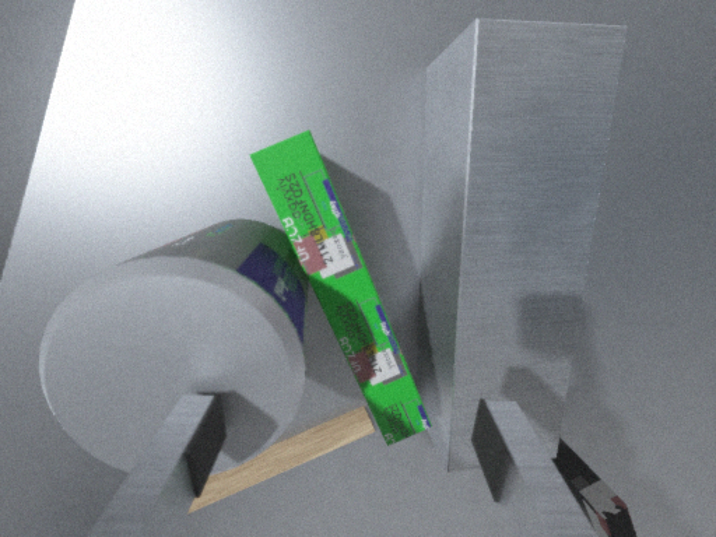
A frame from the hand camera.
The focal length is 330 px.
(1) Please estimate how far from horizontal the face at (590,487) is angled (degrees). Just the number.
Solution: 90
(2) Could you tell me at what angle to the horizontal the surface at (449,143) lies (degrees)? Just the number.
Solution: 90
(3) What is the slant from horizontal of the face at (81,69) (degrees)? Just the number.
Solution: 0
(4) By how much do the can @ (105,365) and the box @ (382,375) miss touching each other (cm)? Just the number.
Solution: 0.5
